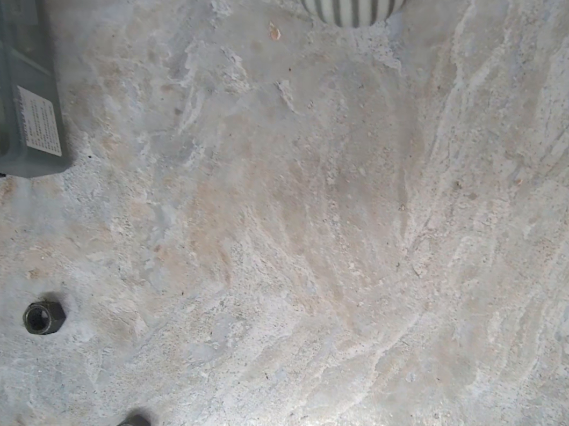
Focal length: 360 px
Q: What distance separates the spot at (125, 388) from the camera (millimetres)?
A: 281 mm.
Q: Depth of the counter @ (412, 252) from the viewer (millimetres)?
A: 248 mm.
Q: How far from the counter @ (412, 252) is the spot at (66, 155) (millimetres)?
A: 255 mm.
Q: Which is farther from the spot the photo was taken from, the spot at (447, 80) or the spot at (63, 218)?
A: The spot at (63, 218).
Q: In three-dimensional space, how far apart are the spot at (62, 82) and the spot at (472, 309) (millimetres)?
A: 335 mm.
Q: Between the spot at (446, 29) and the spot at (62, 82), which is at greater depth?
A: The spot at (62, 82).
